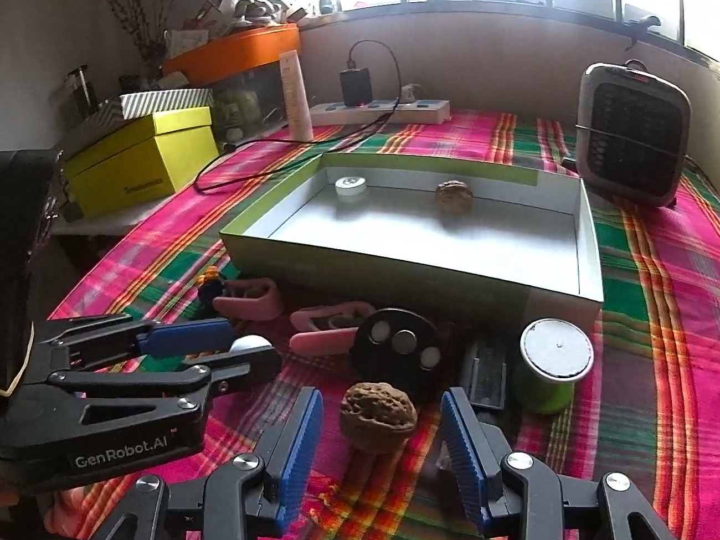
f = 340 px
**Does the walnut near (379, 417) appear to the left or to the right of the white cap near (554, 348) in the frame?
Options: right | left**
left

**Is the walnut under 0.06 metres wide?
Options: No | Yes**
Yes

